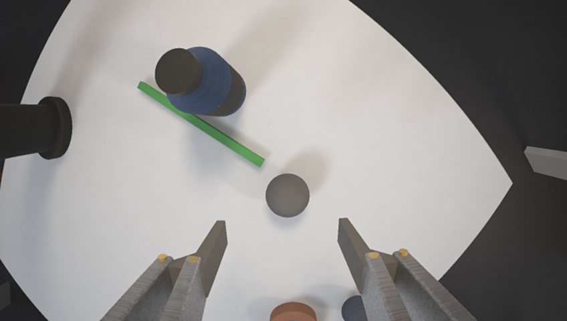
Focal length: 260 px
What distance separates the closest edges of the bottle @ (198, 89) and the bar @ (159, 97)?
0.9 cm
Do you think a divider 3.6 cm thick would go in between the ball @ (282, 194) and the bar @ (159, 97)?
no
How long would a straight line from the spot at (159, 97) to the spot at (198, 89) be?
11.9 cm
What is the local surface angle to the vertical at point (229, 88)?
1°
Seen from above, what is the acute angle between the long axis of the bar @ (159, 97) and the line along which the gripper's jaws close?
33°
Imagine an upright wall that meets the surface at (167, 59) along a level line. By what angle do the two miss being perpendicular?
0°
